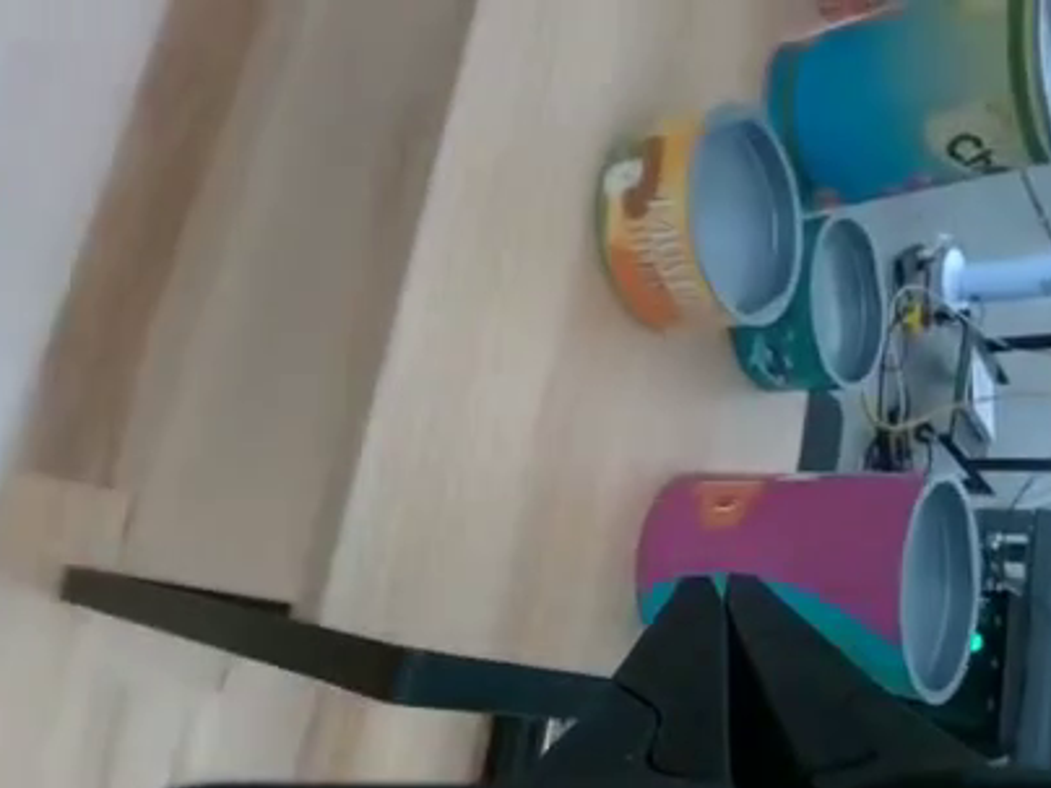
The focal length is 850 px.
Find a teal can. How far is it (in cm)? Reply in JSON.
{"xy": [810, 352], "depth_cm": 28.8}
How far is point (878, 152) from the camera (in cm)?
29.9
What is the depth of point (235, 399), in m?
0.30
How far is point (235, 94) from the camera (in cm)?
30.1
